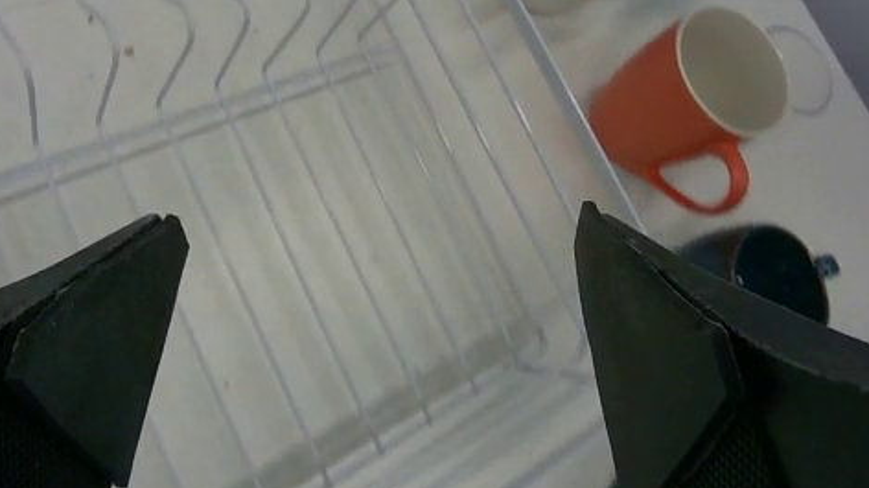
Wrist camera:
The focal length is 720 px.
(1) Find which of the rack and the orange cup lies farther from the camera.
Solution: Measured from the camera, the farther of the rack and the orange cup is the orange cup.
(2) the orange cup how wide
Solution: The orange cup is roughly 86 mm across.
